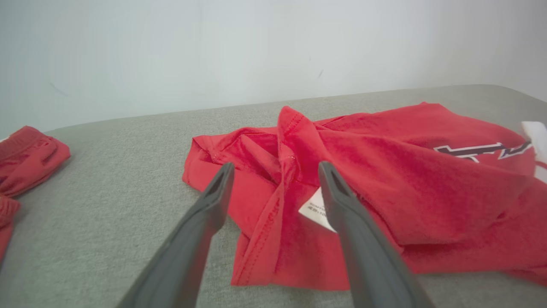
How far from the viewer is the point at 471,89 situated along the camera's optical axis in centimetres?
46.7

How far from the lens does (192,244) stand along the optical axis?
0.07 m

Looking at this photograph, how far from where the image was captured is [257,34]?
439mm

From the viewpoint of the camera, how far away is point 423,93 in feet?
1.38

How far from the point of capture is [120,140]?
274mm

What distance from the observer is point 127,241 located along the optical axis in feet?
0.52

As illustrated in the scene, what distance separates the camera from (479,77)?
0.64 metres

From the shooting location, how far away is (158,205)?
184mm

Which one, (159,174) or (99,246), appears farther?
(159,174)

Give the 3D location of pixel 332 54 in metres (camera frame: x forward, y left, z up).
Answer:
(0.500, -0.142, 0.270)

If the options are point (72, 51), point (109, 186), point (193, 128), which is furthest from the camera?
point (72, 51)

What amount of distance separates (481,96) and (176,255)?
61.7cm

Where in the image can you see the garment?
(384, 179)

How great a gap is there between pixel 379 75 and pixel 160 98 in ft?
1.86

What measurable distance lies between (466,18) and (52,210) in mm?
905

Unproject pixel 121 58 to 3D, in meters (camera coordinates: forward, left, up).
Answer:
(0.407, 0.315, 0.216)

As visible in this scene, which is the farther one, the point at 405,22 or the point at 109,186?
the point at 405,22

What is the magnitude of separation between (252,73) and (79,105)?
1.295 ft
